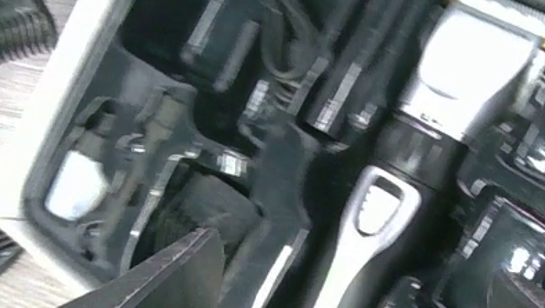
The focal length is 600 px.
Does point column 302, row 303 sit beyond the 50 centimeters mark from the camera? No.
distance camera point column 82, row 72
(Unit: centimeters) 30.0
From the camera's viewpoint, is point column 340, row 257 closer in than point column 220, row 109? Yes.
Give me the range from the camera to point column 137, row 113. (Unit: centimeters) 28.3
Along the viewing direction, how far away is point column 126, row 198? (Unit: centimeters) 27.8
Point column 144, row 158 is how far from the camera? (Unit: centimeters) 27.7
